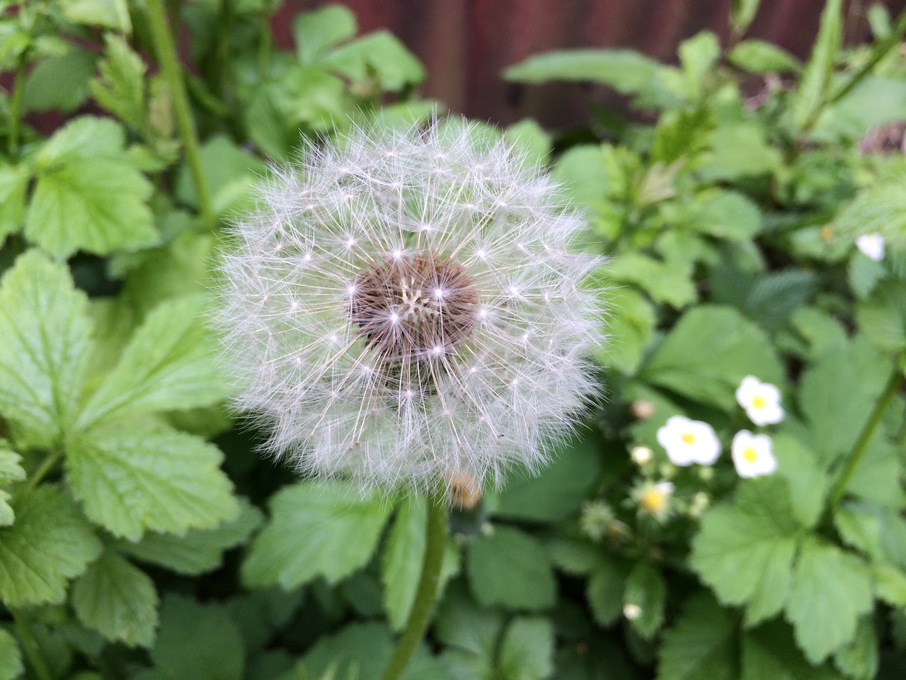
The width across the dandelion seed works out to 5.0 centimetres.
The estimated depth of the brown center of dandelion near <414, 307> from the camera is 12.0 centimetres.
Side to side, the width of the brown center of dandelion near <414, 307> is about 1.7 centimetres.
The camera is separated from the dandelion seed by 11.9 centimetres.
